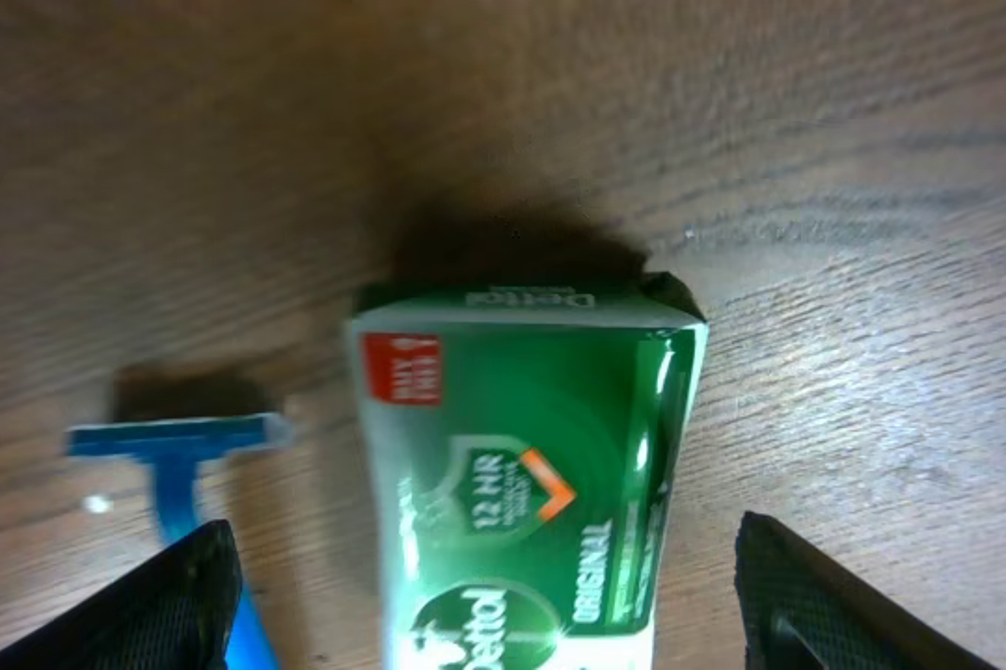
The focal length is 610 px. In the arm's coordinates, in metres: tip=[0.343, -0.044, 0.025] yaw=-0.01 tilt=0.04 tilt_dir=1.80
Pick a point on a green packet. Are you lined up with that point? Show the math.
Green packet: at (528, 382)
Where the gripper would land: (465, 526)
Offset right in the picture ≈ 0.010 m
Offset up in the picture ≈ 0.026 m
Picture right, in the arm's axes = (cos(yaw), sin(yaw)) = (cos(-0.01), sin(-0.01)) = (1.000, -0.010)
Picture up, in the arm's axes = (-sin(yaw), cos(yaw)) = (0.010, 1.000)
Move = offset right × picture right + offset up × picture up = 0.010 × (1.000, -0.010) + 0.026 × (0.010, 1.000) = (0.010, 0.026) m
New position = tip + move = (0.343, -0.044) + (0.010, 0.026) = (0.353, -0.018) m
Length of the move = √(0.010² + 0.026²) = 0.028 m
Lined up (within 0.02 m)? 0.028 ≥ 0.02, so no
